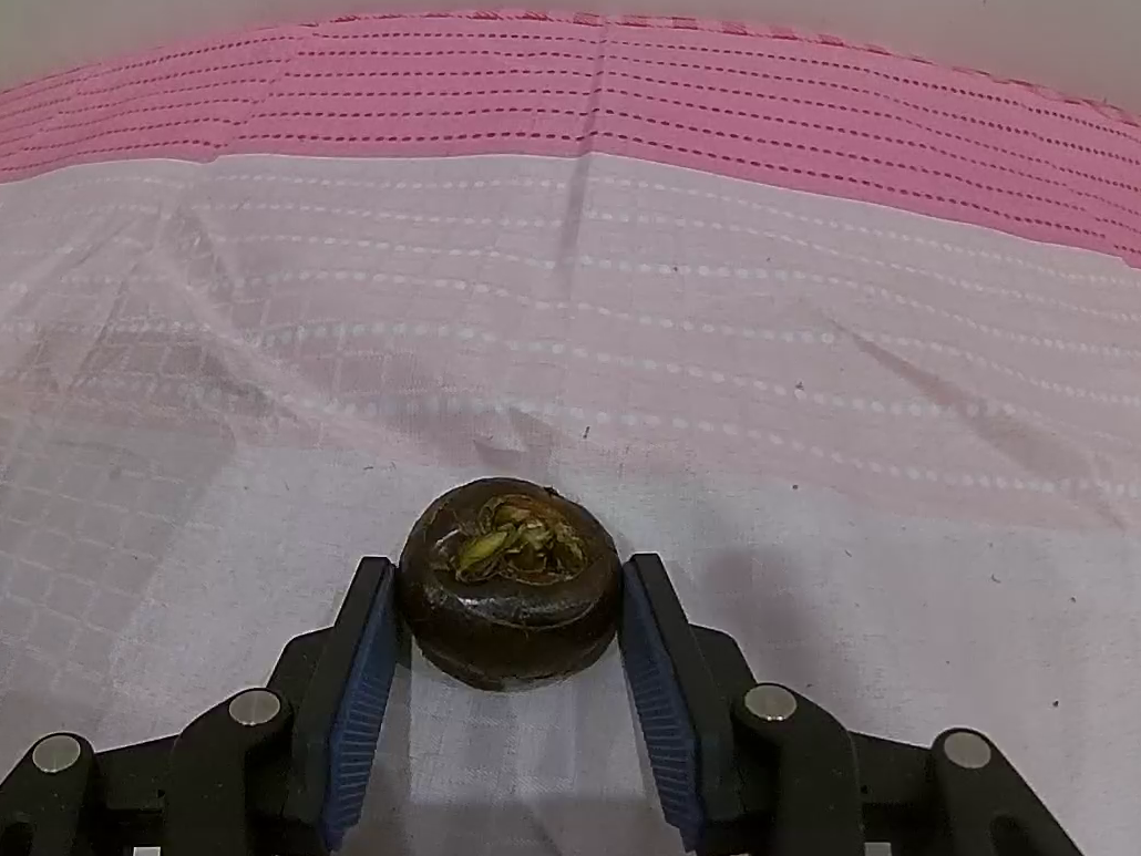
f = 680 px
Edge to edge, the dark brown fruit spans 1.4 inches.
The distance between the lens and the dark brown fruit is 4.1 inches.
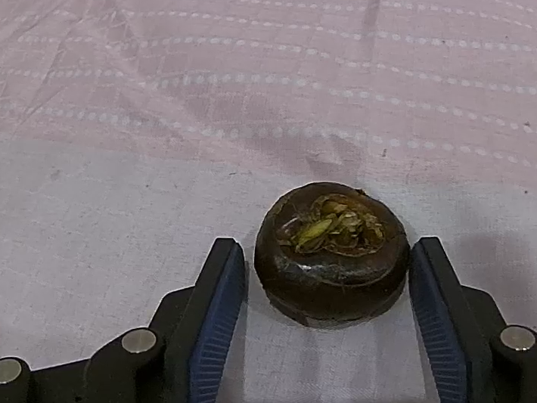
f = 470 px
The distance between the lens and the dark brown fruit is 4.0 inches.
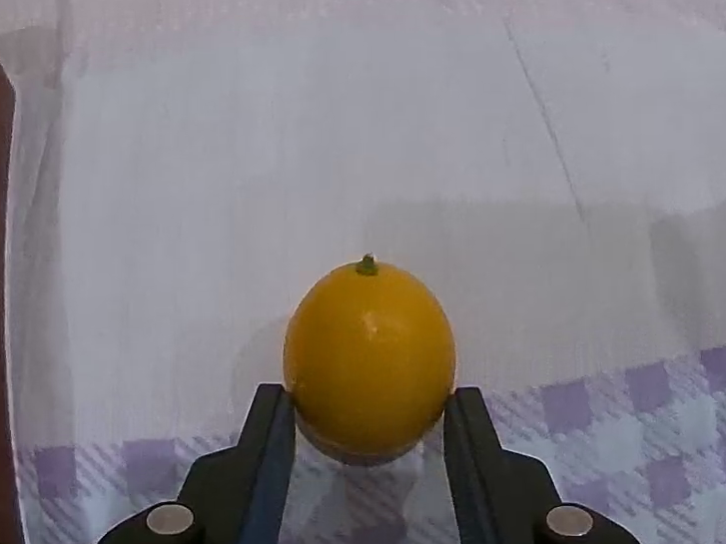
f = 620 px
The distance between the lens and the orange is 4.2 inches.
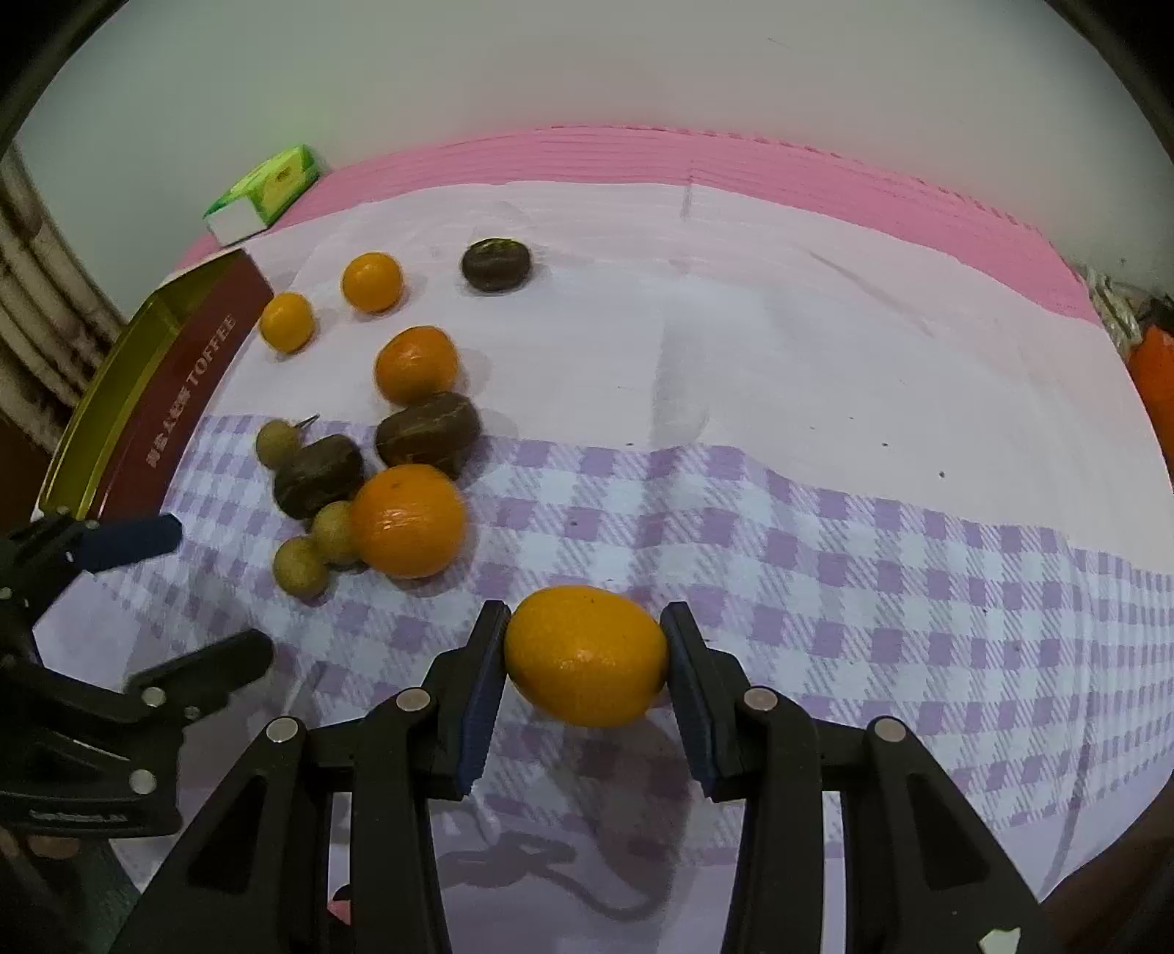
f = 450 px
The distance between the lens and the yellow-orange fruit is 3.7 inches.
